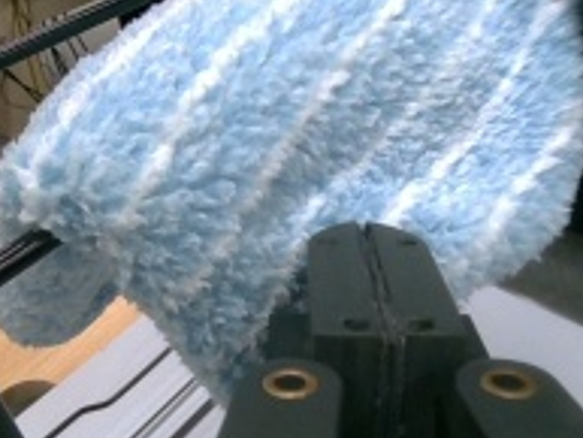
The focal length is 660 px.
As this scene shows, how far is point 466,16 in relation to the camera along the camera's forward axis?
129mm

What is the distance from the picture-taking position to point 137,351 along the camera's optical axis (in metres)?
0.405

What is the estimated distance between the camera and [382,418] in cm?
7.5

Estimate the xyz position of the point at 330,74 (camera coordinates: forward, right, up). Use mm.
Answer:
(105, 6, 23)

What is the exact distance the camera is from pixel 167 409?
0.372 m

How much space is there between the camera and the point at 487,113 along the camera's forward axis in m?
0.123

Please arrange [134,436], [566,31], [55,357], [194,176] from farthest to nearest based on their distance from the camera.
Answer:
1. [55,357]
2. [134,436]
3. [566,31]
4. [194,176]

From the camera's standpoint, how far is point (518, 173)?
0.122 meters

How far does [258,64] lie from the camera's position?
99mm

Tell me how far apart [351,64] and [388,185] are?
0.83 inches

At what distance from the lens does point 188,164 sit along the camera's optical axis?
0.091 meters

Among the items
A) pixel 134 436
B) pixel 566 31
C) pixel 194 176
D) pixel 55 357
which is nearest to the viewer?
pixel 194 176

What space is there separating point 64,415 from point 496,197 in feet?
1.055

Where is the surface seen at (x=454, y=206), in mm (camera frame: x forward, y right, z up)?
(115, 29, 2)

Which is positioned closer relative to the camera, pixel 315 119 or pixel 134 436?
pixel 315 119

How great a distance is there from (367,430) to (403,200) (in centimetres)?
4.7

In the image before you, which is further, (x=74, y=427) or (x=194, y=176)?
(x=74, y=427)

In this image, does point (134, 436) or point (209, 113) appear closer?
point (209, 113)

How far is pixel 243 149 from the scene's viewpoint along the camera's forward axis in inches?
3.71

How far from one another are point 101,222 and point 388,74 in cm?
5.4

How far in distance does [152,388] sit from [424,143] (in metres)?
0.308

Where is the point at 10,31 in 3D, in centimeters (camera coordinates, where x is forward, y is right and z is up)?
(140.8, -59.8, 39.8)
